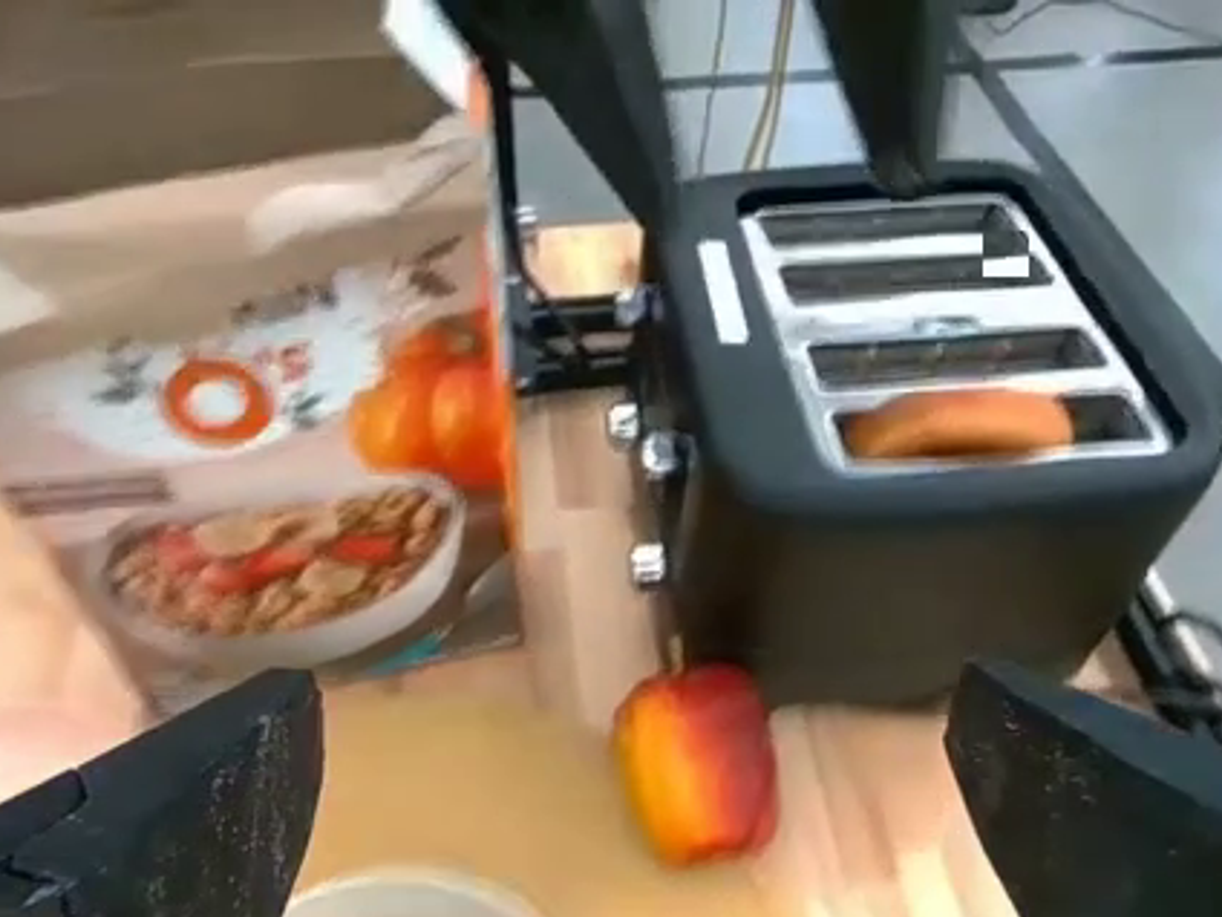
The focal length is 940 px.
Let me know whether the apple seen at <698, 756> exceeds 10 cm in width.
No.
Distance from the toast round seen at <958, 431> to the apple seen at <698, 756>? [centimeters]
17.3 cm.
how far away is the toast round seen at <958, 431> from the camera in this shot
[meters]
0.381 m.
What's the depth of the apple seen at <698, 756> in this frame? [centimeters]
40.2 cm.
